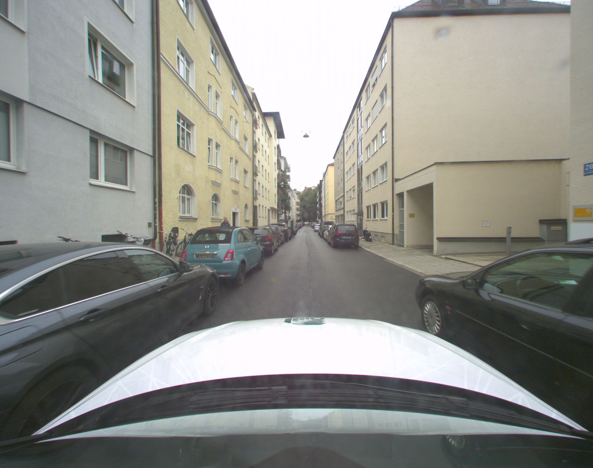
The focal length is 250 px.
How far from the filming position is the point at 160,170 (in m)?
9.70

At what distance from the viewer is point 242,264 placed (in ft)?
21.0

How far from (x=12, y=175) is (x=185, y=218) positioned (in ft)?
22.6

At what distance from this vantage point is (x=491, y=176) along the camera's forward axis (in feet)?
34.4

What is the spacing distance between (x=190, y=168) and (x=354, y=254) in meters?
9.38

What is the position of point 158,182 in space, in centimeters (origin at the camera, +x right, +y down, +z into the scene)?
(-542, -200, 970)

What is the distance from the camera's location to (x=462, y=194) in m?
10.6

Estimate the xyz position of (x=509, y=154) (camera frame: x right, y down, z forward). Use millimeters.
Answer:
(13567, -4988, 15211)

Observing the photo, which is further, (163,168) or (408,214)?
(408,214)

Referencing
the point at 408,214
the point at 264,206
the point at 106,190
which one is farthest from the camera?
the point at 264,206

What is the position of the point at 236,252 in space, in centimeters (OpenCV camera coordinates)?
(-149, 46, 618)

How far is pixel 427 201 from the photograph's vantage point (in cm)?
1400

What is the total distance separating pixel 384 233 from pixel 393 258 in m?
7.58

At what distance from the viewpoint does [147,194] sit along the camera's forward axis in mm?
8972

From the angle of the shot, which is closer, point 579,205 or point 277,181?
point 579,205

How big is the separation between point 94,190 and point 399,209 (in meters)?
15.0

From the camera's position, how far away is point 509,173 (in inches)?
409

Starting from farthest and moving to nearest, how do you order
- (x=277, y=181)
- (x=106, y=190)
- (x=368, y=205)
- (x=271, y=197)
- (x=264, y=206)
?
(x=277, y=181) → (x=271, y=197) → (x=264, y=206) → (x=368, y=205) → (x=106, y=190)

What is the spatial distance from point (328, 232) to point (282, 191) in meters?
34.1

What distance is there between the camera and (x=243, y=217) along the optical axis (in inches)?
894

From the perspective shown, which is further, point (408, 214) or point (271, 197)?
point (271, 197)

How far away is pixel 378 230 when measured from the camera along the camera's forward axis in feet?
64.3

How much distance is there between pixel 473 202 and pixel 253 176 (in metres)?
21.0
